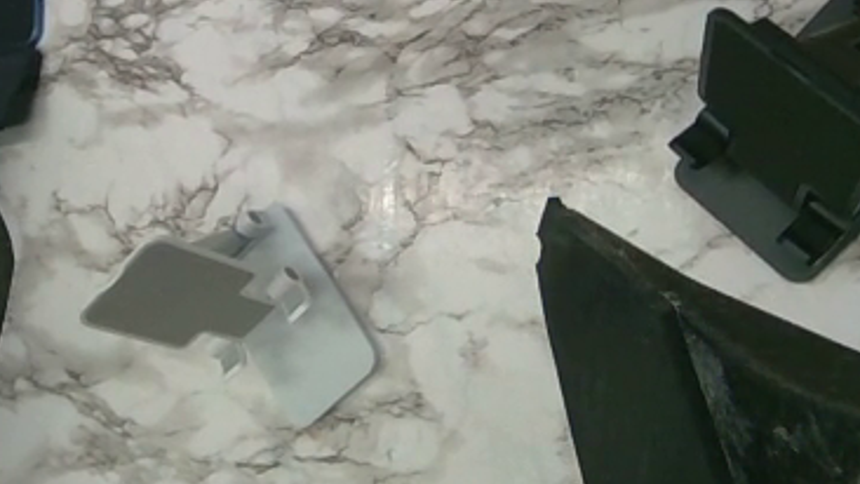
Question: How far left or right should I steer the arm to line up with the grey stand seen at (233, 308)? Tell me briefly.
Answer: Approximately 3.0 centimeters to the left.

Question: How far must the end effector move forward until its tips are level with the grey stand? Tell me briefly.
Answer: Estimated 14.1 centimeters.

